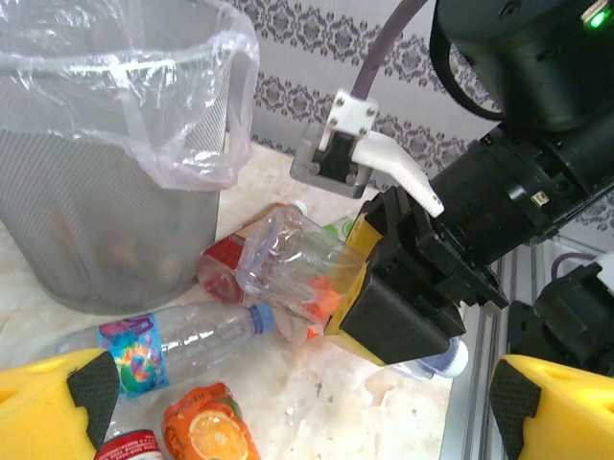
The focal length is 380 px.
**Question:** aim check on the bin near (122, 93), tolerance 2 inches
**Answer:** no

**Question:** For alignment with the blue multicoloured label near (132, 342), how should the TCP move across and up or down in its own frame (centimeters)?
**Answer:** 14.5 centimeters to the left; 15.2 centimeters down

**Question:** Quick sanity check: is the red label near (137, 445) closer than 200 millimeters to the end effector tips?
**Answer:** no

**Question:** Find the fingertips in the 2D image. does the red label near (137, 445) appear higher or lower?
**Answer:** lower

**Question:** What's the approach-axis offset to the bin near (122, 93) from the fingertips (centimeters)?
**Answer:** 17.2 centimeters

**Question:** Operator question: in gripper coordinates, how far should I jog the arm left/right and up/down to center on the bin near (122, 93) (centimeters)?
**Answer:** 11.1 centimeters to the left; 4.8 centimeters up

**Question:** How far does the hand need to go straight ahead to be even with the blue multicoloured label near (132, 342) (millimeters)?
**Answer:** 175 millimeters

